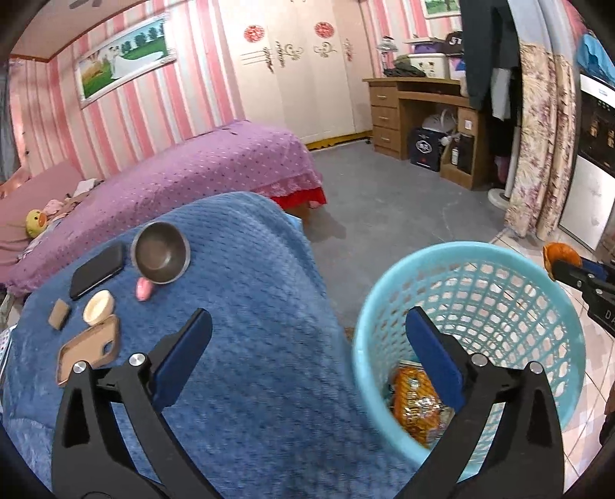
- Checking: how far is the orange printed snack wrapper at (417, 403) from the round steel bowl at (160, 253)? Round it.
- My estimate is 41 centimetres.
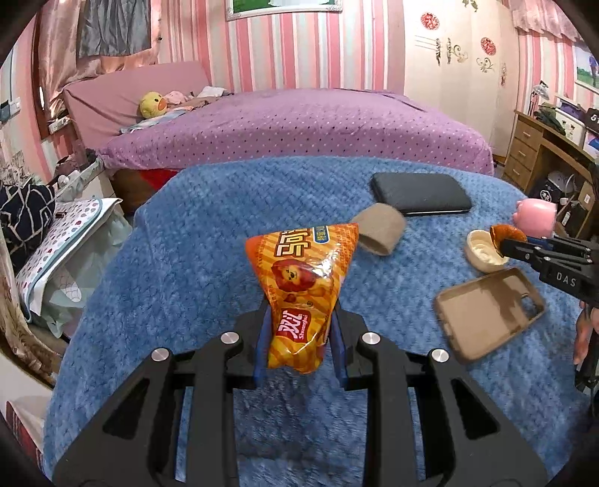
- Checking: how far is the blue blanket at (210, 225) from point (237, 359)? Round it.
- My estimate is 22 centimetres.
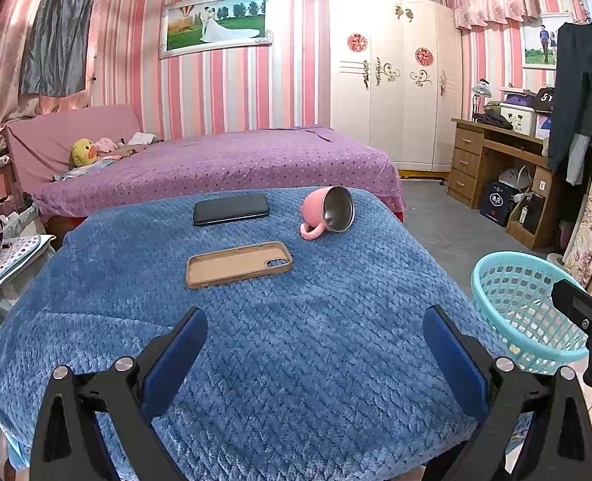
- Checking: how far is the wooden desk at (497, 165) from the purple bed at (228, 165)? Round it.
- My estimate is 205 centimetres.
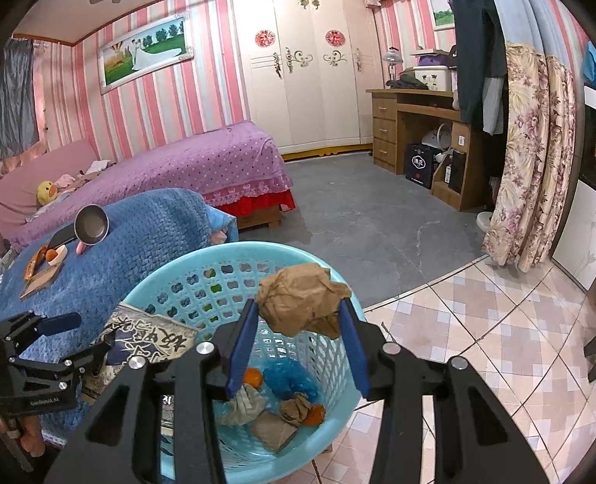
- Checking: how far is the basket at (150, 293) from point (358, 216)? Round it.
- My estimate is 122 centimetres.
